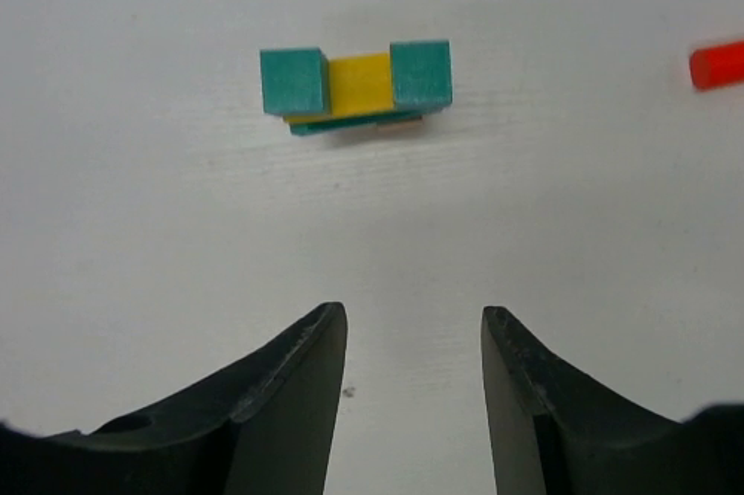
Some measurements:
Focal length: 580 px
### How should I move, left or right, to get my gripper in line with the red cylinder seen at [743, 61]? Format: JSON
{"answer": "right"}

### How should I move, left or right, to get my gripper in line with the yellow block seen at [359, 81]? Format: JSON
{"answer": "left"}

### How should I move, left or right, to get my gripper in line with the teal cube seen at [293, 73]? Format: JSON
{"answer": "left"}

